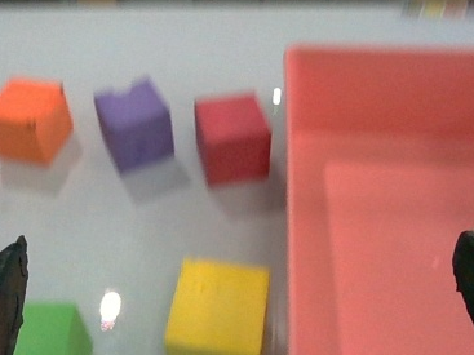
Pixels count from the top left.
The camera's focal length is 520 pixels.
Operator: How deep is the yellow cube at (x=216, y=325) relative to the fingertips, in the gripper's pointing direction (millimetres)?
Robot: Still 150 mm.
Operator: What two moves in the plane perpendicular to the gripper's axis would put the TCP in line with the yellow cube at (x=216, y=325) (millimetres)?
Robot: Move the gripper 17 mm right and 204 mm down.
